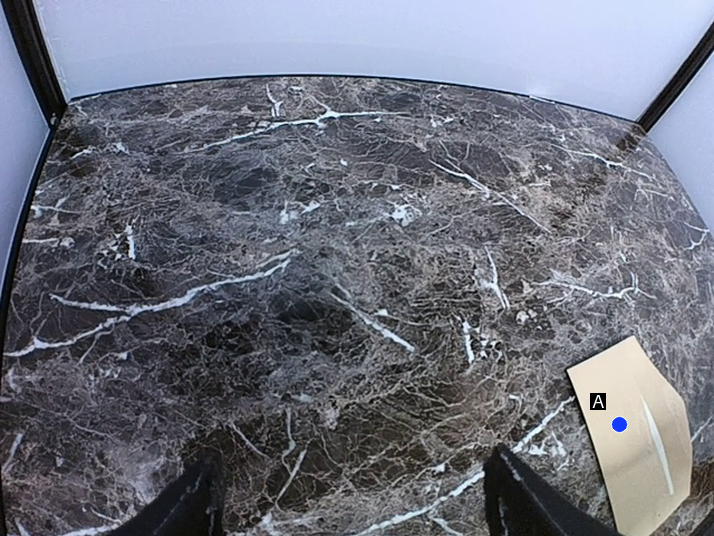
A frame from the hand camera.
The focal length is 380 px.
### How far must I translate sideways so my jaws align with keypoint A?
27.2 centimetres to the right or so.

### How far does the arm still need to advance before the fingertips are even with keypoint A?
Looks like 14.7 centimetres.

